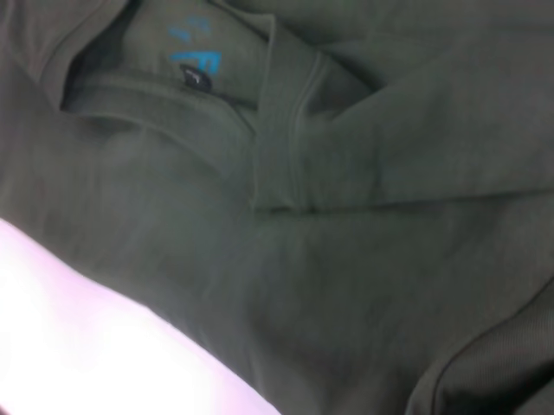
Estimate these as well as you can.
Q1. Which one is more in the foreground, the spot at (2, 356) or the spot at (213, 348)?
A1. spot at (213, 348)

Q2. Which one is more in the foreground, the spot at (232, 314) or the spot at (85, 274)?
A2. spot at (232, 314)

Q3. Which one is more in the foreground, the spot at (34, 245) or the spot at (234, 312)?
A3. spot at (234, 312)

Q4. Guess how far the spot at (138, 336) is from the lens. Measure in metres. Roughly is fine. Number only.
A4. 0.30

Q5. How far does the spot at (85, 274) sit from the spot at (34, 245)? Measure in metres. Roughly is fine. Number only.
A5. 0.05

